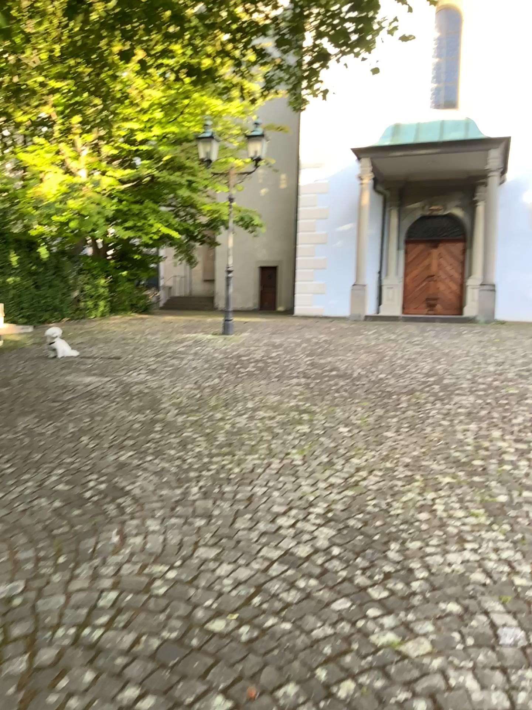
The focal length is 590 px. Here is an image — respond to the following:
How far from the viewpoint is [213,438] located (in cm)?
407

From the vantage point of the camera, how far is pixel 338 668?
175cm

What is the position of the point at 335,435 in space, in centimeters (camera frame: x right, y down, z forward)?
(49, 61, 409)

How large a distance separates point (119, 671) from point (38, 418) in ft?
10.9

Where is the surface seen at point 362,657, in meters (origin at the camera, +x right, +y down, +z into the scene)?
(0.30, 0.95, 1.80)

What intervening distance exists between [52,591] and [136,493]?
0.91m

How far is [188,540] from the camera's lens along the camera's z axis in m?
2.56

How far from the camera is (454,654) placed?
1.80m

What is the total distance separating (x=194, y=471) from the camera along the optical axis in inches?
135

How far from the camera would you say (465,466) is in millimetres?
3418

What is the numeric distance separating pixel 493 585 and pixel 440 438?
1.87 meters

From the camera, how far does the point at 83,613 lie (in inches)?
81.7

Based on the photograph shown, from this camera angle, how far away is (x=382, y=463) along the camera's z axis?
138 inches

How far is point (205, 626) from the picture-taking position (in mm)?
1971

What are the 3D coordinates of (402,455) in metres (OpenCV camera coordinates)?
(0.85, 0.67, 3.67)

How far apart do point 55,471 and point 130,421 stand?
3.78ft
